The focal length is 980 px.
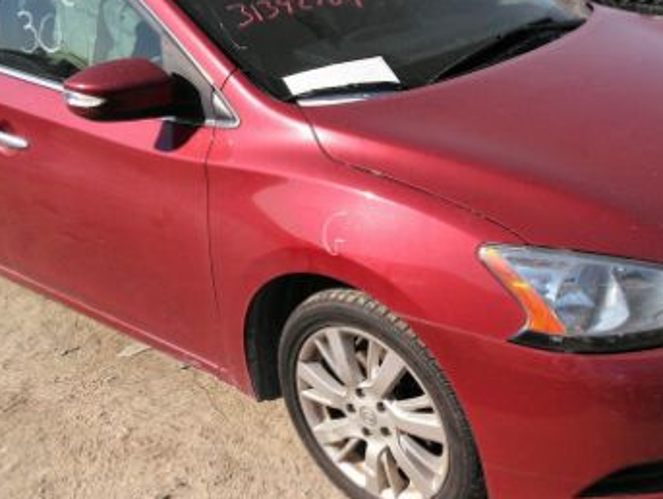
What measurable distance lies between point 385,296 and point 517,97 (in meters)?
0.73

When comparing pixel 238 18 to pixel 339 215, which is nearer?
pixel 339 215

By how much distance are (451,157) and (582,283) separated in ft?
1.51

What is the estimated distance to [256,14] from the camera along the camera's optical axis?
2.87 meters

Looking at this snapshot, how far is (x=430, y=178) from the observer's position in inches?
90.5

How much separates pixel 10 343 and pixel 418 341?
85.2 inches

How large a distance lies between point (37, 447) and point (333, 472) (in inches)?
40.9

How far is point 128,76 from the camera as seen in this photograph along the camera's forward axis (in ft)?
8.59

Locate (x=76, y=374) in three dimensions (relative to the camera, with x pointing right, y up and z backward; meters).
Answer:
(-0.92, -0.45, -3.62)

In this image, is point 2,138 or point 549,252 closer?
point 549,252

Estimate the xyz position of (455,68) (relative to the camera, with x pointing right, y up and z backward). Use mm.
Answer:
(362, 529, -2823)

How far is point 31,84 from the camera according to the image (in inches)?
125

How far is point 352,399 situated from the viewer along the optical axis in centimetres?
260

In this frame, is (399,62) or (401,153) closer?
(401,153)

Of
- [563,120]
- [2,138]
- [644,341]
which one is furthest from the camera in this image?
[2,138]

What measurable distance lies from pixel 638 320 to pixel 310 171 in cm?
88

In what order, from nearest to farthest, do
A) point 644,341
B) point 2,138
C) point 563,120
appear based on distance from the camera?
point 644,341, point 563,120, point 2,138

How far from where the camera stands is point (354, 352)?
8.33ft

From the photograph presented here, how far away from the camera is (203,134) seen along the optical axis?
8.83ft

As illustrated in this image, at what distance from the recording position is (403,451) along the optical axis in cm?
255

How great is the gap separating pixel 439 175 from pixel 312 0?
96cm

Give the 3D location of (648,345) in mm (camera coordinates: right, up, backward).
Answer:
(688, -208, -2081)

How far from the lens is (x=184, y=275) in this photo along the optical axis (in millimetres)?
2863
